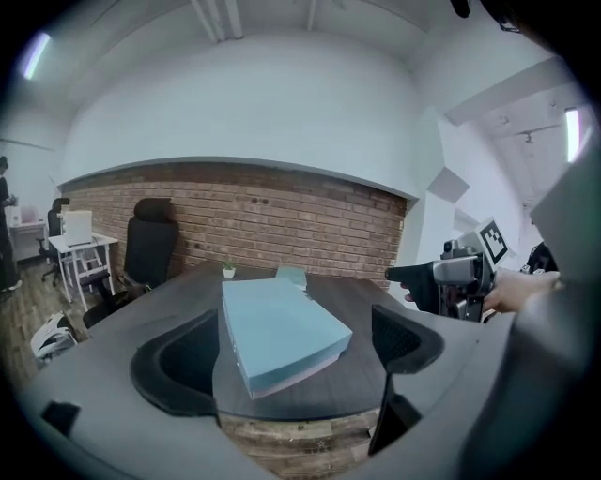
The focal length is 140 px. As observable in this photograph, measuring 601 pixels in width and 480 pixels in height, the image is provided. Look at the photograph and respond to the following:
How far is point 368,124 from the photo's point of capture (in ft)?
2.459

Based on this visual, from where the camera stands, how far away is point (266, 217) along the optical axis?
919 mm

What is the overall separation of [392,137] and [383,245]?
81.8 centimetres

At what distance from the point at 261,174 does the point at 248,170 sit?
0.098 metres

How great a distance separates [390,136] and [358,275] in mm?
1062

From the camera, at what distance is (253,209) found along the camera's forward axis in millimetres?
905

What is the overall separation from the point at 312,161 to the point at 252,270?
769mm

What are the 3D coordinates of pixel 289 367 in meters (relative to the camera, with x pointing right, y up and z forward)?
(-0.014, -0.223, 0.196)

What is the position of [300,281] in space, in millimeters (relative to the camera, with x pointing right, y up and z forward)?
(11, -230, 764)

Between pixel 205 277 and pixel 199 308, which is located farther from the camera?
pixel 205 277

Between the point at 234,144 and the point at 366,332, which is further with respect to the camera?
the point at 234,144

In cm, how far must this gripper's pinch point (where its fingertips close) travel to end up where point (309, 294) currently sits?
62.4

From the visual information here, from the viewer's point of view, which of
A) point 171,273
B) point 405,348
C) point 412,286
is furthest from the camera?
point 171,273

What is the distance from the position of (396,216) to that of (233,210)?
48.24 inches

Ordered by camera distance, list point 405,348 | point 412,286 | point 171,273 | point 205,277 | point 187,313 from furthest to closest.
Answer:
point 171,273 > point 205,277 > point 187,313 > point 412,286 > point 405,348

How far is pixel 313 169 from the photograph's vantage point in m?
0.797

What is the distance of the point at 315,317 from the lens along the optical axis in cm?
33.0

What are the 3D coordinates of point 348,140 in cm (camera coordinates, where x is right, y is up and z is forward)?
(32.1, 63.3, 75.7)

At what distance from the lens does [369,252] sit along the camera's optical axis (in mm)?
1008

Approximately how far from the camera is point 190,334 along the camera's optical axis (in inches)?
2.53

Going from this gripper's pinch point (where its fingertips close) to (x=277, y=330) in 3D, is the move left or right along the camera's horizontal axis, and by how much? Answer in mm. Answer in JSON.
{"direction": "left", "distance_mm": 51}

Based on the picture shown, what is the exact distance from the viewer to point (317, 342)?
24.8 cm

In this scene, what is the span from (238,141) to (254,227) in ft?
1.819

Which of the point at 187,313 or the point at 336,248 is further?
the point at 336,248

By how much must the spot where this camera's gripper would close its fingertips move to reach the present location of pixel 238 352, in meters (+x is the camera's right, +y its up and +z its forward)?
(-0.110, -0.140, 0.087)

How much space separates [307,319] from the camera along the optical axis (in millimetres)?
320

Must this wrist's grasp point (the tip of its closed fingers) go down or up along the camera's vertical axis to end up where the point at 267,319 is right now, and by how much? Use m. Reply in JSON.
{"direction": "down", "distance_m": 0.130}
